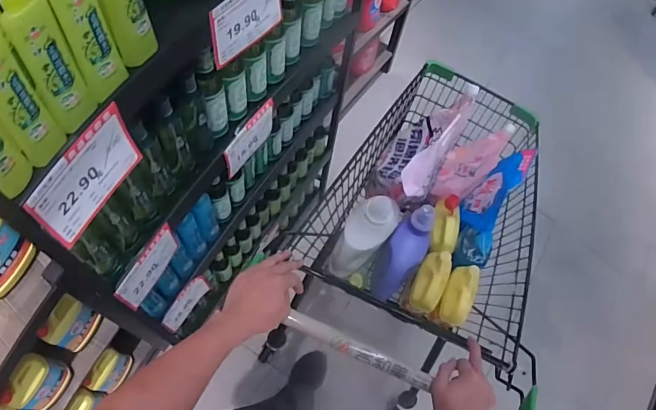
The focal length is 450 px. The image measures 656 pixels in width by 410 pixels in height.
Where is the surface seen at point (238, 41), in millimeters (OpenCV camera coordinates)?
(-122, -231, 581)

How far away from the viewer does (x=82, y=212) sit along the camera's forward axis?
0.454m

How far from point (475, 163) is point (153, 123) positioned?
0.766 m

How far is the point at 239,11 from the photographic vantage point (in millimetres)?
541

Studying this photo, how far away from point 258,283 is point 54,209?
11.77 inches

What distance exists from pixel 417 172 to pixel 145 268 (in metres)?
0.580

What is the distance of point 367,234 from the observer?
95.0 cm

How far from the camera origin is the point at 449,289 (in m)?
1.007

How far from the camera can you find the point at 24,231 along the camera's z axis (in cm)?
39.9

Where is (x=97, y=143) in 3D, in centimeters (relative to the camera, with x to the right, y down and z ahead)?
(-24.5, -7.4, 42.8)

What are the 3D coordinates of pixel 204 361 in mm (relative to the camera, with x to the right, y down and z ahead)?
(-150, 185, 497)

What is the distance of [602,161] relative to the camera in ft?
6.151

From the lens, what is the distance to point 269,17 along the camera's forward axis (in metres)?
0.606

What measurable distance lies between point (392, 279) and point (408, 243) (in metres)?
0.099

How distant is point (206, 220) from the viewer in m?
0.899

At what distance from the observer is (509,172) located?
3.535 ft
